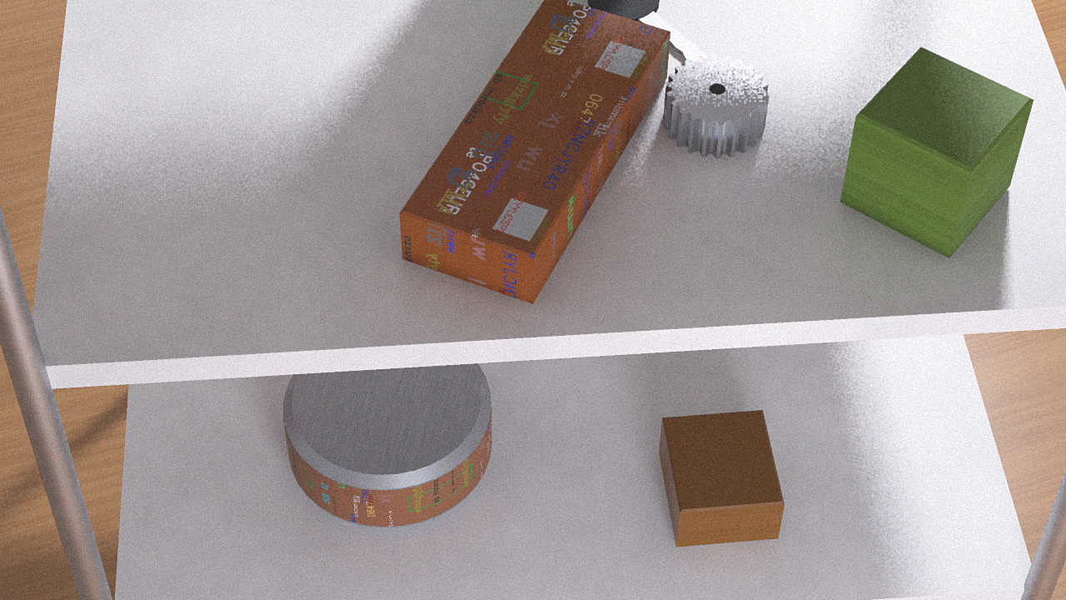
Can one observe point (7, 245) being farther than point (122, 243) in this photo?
No

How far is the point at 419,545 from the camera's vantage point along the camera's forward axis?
2.594 feet

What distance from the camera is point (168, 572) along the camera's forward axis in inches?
30.75

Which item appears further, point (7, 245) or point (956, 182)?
point (956, 182)

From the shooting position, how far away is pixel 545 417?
83.4cm

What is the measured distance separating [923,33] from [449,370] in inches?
9.18

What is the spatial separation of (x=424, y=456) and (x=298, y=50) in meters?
0.169

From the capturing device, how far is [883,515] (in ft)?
2.632

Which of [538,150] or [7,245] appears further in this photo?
[538,150]

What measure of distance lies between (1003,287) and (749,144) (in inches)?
4.09

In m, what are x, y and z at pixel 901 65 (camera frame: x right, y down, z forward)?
(0.136, -0.087, 0.722)

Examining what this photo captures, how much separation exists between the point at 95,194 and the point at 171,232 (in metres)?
0.034

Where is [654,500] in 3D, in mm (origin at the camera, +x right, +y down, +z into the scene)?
(50, 83, 806)

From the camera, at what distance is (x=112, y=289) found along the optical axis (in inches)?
25.47

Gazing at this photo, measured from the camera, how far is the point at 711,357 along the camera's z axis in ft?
2.809

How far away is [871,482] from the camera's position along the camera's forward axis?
813 mm

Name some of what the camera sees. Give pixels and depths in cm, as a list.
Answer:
- can [389,441]: 78.1 cm

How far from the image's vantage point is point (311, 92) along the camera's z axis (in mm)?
710
